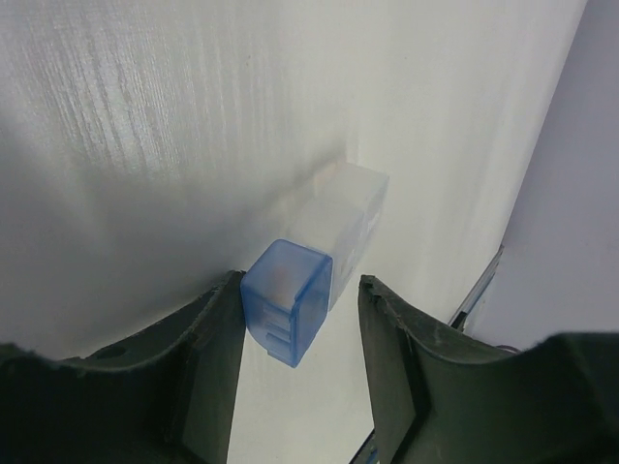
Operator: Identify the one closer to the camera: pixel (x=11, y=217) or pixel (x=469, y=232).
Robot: pixel (x=11, y=217)
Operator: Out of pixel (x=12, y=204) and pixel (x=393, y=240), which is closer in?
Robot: pixel (x=12, y=204)
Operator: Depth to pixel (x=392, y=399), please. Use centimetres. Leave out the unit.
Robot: 9
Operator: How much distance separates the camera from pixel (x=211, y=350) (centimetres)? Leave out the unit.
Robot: 9
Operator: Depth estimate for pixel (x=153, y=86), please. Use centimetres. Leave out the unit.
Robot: 10
